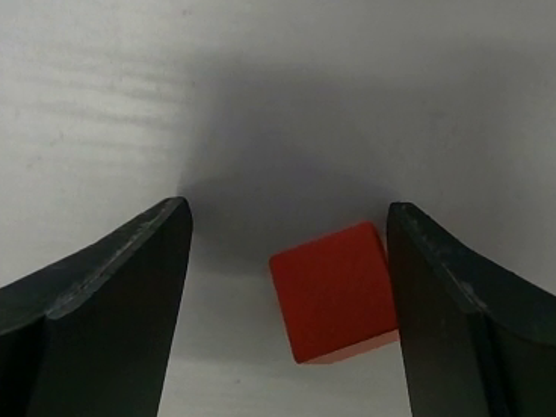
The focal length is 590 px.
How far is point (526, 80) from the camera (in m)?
0.135
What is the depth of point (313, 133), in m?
0.142
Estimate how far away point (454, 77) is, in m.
0.136
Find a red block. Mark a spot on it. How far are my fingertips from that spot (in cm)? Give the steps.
Where the fingertips would meet: at (288, 213), depth ≈ 14.9 cm
Red block: at (331, 280), depth ≈ 14.5 cm
Ahead = object depth - fingertip depth = 14.5 - 14.9 = -0.4 cm
Right of the fingertips ≈ 1.1 cm
Down from the fingertips ≈ 1.6 cm
Total distance = √(ahead² + right² + down²) = √((-0.4)² + 1.1² + 1.6²) = 2.0 cm
